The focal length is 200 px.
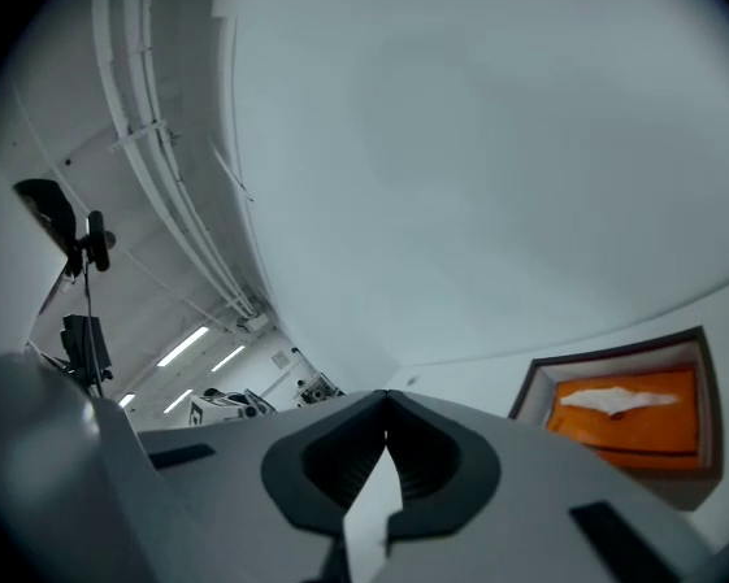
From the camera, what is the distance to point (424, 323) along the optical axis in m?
0.569

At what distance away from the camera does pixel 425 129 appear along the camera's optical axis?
25.4 centimetres

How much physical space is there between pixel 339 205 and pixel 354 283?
0.277 m

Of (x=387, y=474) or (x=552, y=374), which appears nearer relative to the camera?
(x=552, y=374)

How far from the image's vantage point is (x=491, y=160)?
0.217 metres

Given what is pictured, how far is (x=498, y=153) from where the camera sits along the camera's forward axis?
8.04 inches

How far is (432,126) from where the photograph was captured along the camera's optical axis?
9.59 inches

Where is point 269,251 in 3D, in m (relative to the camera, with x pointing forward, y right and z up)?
(1.102, -0.560, 0.237)

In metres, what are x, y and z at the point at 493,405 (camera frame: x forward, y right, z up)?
(0.312, 0.256, -0.233)

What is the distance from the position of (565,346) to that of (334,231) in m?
0.661

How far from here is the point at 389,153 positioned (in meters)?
0.329

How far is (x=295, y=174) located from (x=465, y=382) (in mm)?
797

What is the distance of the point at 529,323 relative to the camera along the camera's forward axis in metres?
0.317

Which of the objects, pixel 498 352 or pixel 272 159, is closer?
pixel 498 352

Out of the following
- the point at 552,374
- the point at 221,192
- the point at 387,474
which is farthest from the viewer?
the point at 221,192

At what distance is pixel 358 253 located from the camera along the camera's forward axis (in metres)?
0.592

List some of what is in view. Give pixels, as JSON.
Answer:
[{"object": "container", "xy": [710, 404]}, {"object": "packet", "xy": [621, 417]}]

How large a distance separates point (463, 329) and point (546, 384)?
0.304 metres
